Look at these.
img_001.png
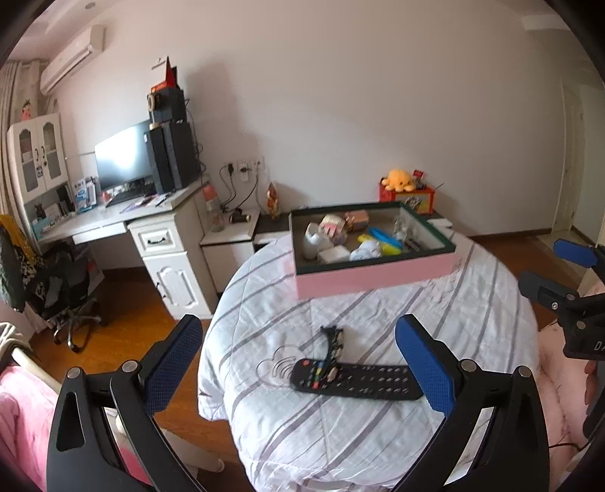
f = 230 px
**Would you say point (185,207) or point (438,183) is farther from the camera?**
point (438,183)

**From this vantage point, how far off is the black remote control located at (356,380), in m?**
0.210

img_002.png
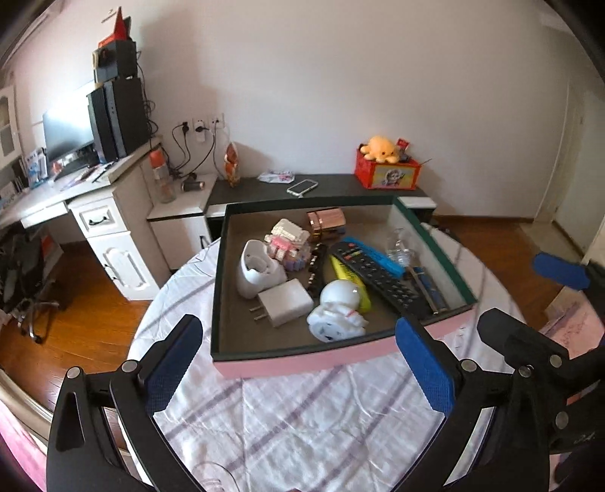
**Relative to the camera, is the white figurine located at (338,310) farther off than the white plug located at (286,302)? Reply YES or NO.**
NO.

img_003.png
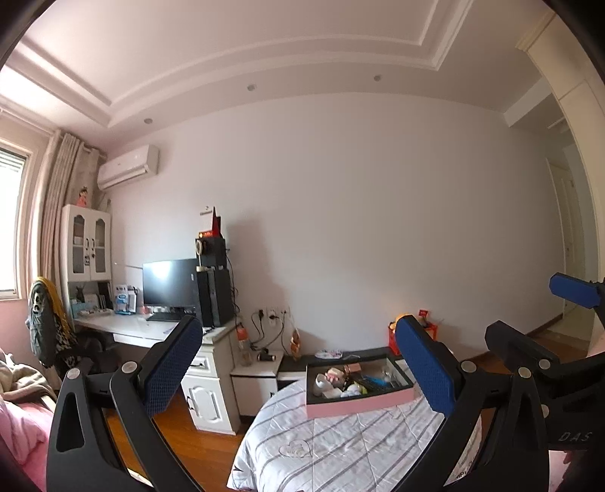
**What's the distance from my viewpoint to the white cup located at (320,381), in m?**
0.563

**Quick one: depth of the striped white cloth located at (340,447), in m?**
0.340

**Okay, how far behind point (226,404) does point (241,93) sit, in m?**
0.531

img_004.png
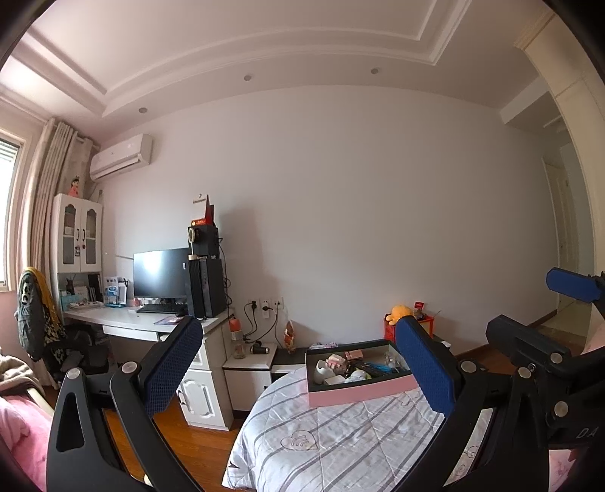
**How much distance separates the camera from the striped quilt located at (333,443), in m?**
0.305

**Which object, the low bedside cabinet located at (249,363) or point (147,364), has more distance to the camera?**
low bedside cabinet located at (249,363)

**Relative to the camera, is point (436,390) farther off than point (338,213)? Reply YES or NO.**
NO.

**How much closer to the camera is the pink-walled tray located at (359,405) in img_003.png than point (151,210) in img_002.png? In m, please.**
0.485

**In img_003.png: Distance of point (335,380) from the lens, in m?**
0.597

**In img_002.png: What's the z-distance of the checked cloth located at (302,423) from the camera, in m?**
0.165

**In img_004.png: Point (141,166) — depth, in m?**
1.746

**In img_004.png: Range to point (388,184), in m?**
1.650

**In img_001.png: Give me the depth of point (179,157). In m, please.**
1.033

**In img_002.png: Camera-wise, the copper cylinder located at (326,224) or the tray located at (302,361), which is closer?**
tray

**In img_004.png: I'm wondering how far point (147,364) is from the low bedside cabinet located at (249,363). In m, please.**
1.378

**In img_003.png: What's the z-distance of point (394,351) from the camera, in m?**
1.410

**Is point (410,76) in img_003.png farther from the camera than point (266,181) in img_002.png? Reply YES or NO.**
YES.

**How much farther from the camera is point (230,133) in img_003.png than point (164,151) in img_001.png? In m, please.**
0.850

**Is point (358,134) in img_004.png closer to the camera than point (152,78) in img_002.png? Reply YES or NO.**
NO.

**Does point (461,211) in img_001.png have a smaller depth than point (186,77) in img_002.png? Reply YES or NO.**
NO.

